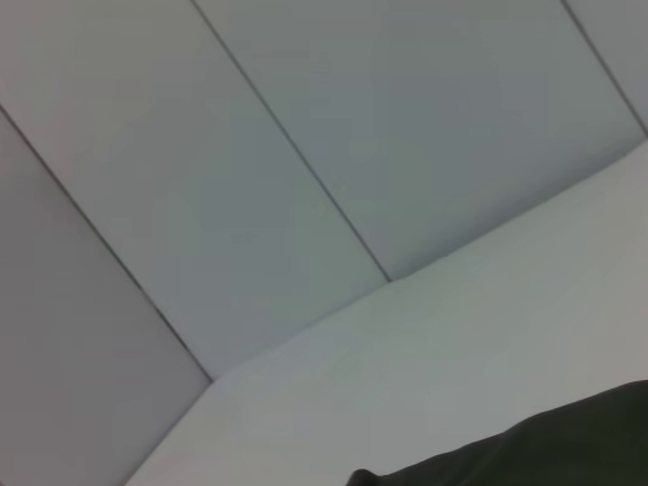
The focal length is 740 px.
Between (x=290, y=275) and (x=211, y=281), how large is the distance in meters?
0.145

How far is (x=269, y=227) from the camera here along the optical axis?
1.152 metres

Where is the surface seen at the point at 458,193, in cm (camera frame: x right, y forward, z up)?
(18.5, 103.3, 6.9)

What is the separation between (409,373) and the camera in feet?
2.541

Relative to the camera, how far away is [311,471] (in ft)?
2.336

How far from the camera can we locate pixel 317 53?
1009 mm

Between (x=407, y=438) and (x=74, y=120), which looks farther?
(x=74, y=120)

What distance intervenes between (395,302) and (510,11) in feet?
1.337

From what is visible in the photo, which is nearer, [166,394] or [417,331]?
[417,331]

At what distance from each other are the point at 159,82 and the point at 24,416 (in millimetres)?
511

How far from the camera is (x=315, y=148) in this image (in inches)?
42.24

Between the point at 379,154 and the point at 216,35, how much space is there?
283mm

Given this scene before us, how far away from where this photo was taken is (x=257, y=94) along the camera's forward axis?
41.92 inches

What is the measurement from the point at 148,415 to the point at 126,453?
7.5 centimetres

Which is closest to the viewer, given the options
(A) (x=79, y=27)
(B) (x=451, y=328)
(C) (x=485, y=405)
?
(C) (x=485, y=405)

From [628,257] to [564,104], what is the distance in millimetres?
320

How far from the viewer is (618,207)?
0.809m

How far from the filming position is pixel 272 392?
105.2 centimetres

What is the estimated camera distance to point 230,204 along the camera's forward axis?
1.156 metres

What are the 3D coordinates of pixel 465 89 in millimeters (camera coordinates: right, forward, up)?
(183, 966, 198)

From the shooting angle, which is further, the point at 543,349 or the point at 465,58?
the point at 465,58

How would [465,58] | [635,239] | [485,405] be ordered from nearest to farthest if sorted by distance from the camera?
[485,405] < [635,239] < [465,58]

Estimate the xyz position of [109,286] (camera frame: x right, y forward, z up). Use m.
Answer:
(-0.352, 1.227, -0.072)
